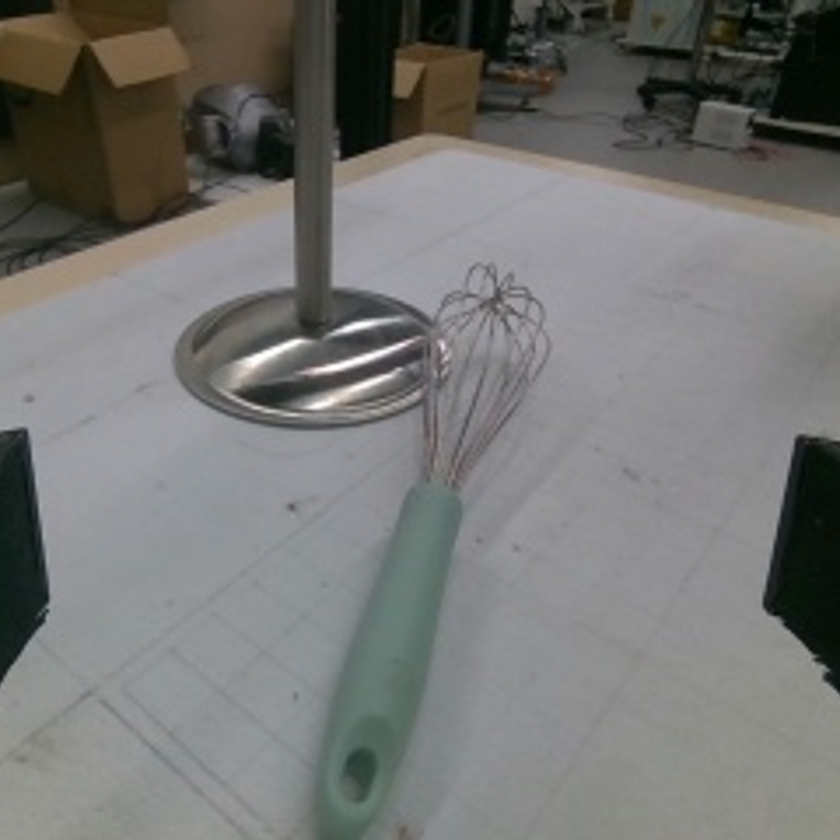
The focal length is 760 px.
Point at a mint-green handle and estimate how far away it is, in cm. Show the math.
Location: (383, 677)
Edges: (350, 653), (424, 675)
Apparent size = sqrt((424 - 350)^2 + (675 - 653)^2) = 77 px
Actual size: about 2.2 cm
Distance from the camera = focal length * actual size / apparent size = 760 * 2.2 / 77 = 21.7 cm
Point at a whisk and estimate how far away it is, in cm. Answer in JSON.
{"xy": [484, 344], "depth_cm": 42.1}
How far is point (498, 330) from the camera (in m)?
0.43
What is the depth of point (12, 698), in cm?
23.2
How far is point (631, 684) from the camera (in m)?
0.24
